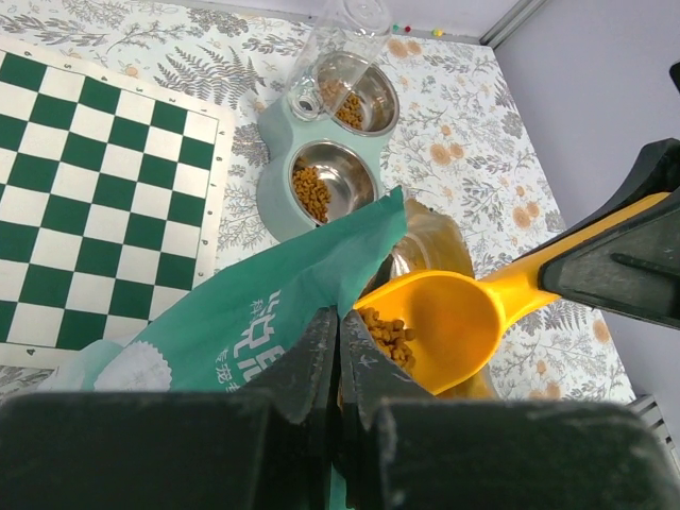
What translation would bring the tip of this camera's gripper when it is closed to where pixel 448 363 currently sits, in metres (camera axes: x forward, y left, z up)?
(0.074, -0.054, -0.033)

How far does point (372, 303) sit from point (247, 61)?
1.700ft

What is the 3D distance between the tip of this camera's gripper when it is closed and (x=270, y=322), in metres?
0.03

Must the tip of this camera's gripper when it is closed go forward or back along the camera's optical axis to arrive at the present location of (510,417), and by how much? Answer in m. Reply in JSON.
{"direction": "back", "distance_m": 0.116}

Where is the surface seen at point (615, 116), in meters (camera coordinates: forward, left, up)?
(0.761, -0.464, 0.233)

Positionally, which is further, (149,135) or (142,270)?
(149,135)

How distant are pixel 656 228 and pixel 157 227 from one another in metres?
0.44

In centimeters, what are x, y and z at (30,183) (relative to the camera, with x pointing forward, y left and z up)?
(44.6, 30.3, 7.0)

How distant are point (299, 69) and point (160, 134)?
177 millimetres

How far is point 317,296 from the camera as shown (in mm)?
149

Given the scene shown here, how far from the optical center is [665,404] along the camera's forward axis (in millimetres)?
765

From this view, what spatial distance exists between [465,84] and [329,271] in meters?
0.78

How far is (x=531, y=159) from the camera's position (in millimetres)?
845

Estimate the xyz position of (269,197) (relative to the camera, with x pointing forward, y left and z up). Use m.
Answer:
(0.538, 0.083, 0.068)

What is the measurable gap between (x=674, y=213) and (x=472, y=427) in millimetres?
226

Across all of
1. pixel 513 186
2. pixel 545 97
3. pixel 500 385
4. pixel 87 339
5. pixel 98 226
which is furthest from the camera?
pixel 545 97

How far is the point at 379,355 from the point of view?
101 millimetres

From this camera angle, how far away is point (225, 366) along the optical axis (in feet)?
0.54

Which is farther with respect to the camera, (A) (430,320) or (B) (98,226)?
(B) (98,226)

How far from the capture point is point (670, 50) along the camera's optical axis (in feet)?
2.23

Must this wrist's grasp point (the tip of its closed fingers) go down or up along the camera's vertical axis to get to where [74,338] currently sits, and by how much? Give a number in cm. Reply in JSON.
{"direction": "down", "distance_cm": 5.7}

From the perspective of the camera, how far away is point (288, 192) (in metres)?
0.52

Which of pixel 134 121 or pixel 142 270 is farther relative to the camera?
pixel 134 121

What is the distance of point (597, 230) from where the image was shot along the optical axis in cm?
22.0

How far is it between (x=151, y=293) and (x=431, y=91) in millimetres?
565

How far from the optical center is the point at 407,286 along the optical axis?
215 mm

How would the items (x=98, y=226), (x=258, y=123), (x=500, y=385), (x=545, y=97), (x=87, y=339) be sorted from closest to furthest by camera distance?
(x=87, y=339), (x=98, y=226), (x=258, y=123), (x=500, y=385), (x=545, y=97)
